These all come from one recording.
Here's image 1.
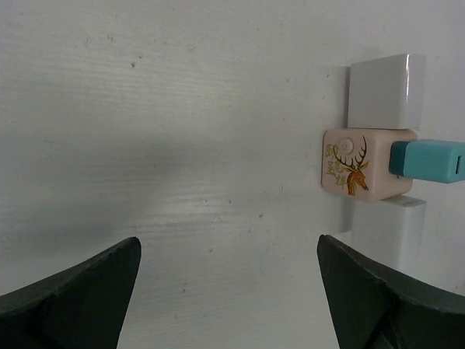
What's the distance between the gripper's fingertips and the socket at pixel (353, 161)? Around 14.2 cm.
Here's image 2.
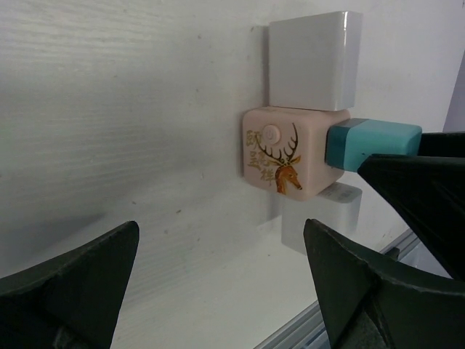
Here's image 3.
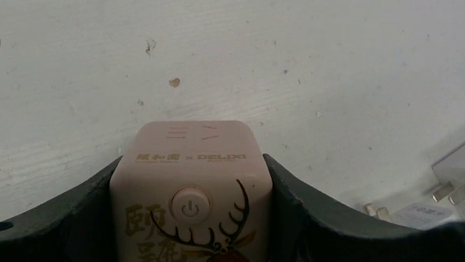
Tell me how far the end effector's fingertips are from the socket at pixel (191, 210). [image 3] Around 5.2 cm.
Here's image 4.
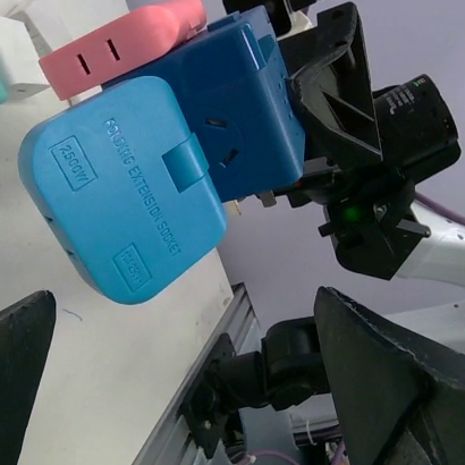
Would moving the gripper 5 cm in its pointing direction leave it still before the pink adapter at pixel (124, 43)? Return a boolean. True
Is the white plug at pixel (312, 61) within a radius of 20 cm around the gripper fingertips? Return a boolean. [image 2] True
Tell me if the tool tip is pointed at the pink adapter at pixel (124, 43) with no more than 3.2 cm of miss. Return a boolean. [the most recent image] False
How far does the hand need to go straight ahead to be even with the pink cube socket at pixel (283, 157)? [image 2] Around 4.8 cm.
